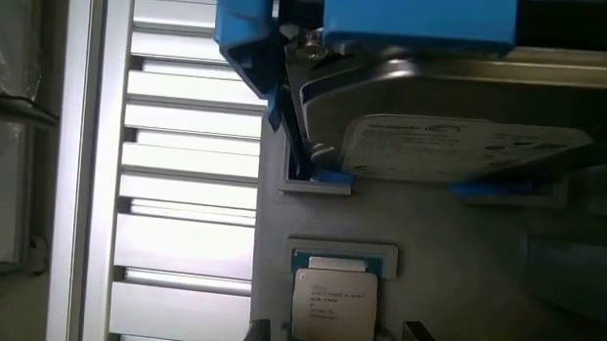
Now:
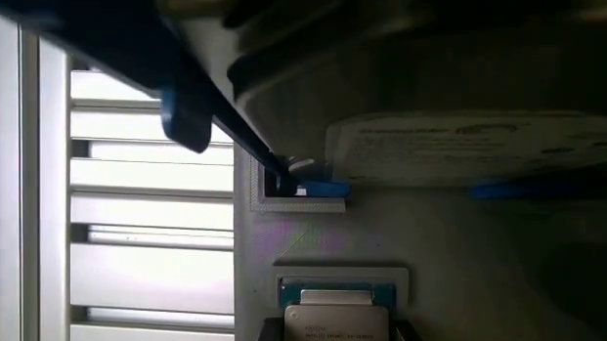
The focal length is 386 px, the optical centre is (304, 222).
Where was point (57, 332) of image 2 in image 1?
[100, 287]
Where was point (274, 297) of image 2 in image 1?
[287, 263]
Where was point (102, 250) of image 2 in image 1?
[142, 221]
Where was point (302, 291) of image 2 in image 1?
[310, 258]
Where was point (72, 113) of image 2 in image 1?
[127, 105]
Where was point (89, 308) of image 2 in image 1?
[127, 269]
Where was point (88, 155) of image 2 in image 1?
[136, 141]
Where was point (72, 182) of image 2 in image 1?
[123, 162]
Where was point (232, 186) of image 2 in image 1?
[256, 171]
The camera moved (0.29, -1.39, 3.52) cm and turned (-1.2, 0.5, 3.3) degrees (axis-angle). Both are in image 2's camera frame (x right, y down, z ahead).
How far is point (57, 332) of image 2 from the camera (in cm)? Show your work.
Same point in image 1: (100, 287)
Lens distortion: small
With the camera's turn undone = (100, 287) rotated by (1.2, -0.5, -3.3) degrees = (100, 291)
Shift in x = 100 - 57 = 43 px
Pixels from centre = 100 - 304 = -204 px
Depth = (focal length * move right - pixels from centre * move ahead) / shift = (386 * 0.29 - (-204) * 3.52) / 43 = (111.94 - (-718.08)) / 43 = 830.02 / 43 = 19.3 cm
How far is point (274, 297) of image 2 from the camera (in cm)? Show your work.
Same point in image 1: (287, 263)
Lens distortion: small
With the camera's turn undone = (287, 263) rotated by (1.2, -0.5, -3.3) degrees = (286, 256)
Shift in y = 256 - 297 = -41 px
Pixels from centre = 256 - 222 = 34 px
Depth = (focal length * move down - pixels from centre * move ahead) / shift = (386 * (-1.39) - 34 * 3.52) / (-41) = (-536.54 - 119.68) / (-41) = -656.22 / (-41) = 16.0 cm
